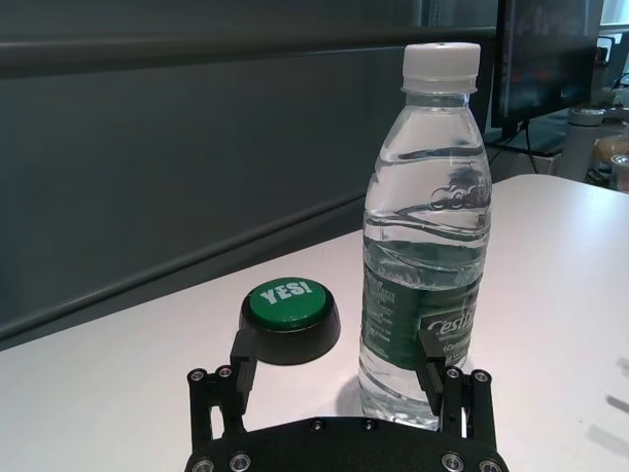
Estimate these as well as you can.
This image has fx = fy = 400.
the surface at column 141, row 403 camera distance: 28 centimeters
camera depth of the surface at column 19, row 333: 57 centimeters
the bottle depth (from camera): 18 centimeters
